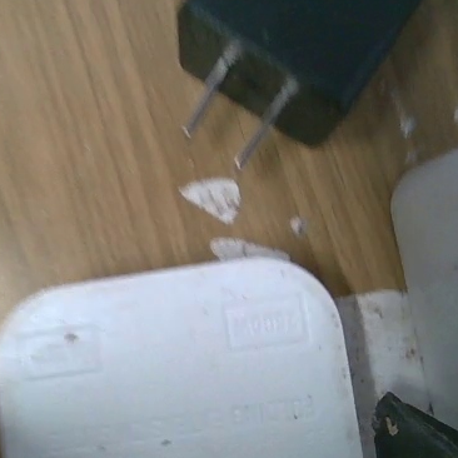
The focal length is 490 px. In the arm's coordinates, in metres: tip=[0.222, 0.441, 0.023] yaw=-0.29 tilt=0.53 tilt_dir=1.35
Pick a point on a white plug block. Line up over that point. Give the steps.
White plug block: at (177, 413)
Where the gripper would land: (168, 434)
Offset right in the image ≈ 0.002 m
Offset up in the image ≈ 0.006 m
Image right, in the arm's axes = (cos(yaw), sin(yaw)) = (cos(-0.29), sin(-0.29)) = (0.958, -0.286)
Image up, in the arm's axes = (-sin(yaw), cos(yaw)) = (0.286, 0.958)
Move = offset right * image right + offset up * image up = 0.002 * (0.958, -0.286) + 0.006 * (0.286, 0.958) = (0.004, 0.005) m
New position = tip + move = (0.222, 0.441) + (0.004, 0.005) = (0.226, 0.446) m
Length of the move = sqrt(0.004^2 + 0.005^2) = 0.006 m
Lined up to begin with (within 0.02 m)? 0.006 < 0.02, so yes
